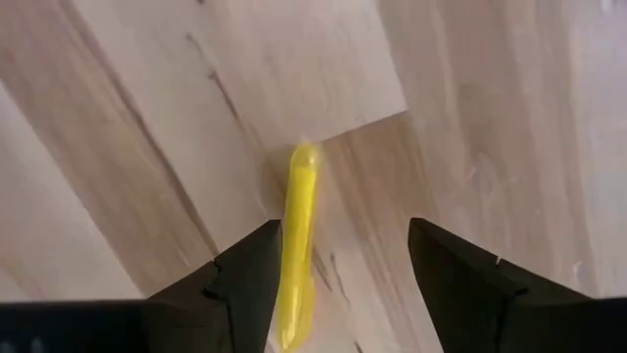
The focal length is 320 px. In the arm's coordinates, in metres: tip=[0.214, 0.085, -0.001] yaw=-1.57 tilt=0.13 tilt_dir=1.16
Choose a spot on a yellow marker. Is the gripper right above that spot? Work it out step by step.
Yellow marker: at (298, 244)
Spot straight below the gripper: (352, 202)
Offset right in the image ≈ -0.021 m
Offset up in the image ≈ -0.013 m
Image right, in the arm's axes = (cos(yaw), sin(yaw)) = (cos(-1.57), sin(-1.57)) = (0.001, -1.000)
Image up, in the arm's axes = (-sin(yaw), cos(yaw)) = (1.000, 0.001)
Move = offset right × image right + offset up × image up = -0.021 × (0.001, -1.000) + (-0.013) × (1.000, 0.001) = (-0.013, 0.021) m
Goal = tip + move = (0.214, 0.085) + (-0.013, 0.021) = (0.201, 0.106) m
Length of the move = √((-0.013)² + 0.021²) = 0.025 m
Lined up (within 0.02 m)? 0.025 ≥ 0.02, so no
